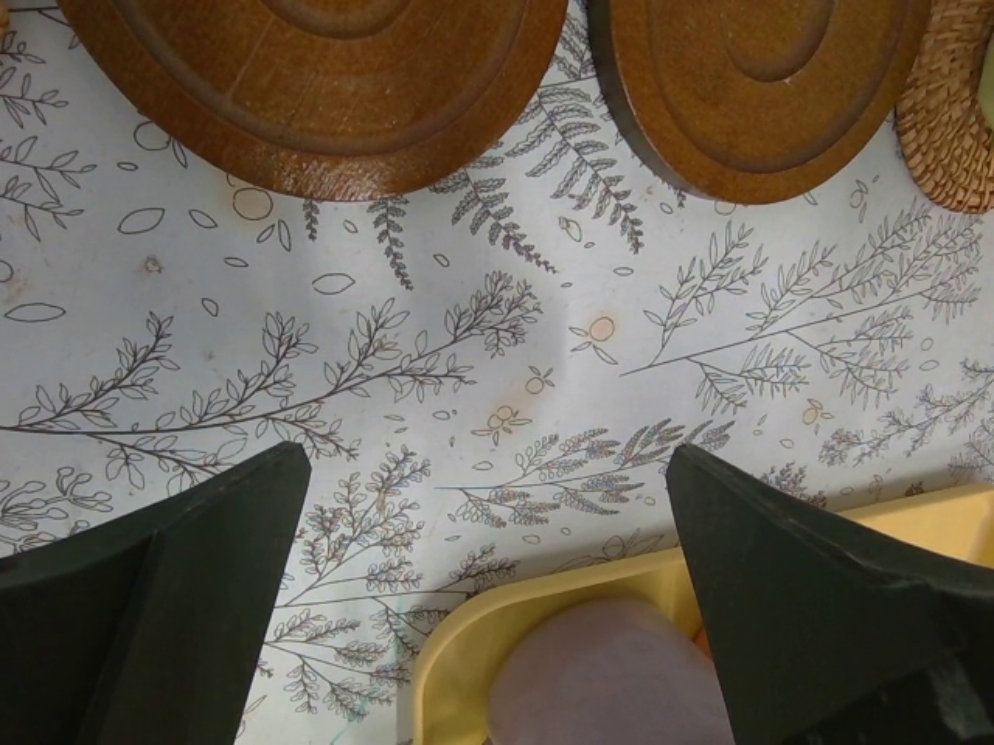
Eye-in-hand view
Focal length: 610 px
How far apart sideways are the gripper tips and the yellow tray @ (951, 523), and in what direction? Right by 0.227m
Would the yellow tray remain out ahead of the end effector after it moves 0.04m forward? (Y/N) Y
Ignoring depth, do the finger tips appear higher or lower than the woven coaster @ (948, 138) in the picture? Lower
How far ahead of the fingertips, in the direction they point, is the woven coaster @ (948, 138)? About 0.114m
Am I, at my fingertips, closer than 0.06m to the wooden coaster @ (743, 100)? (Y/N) N
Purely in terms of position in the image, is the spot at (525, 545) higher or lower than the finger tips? Lower
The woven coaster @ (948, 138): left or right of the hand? Right
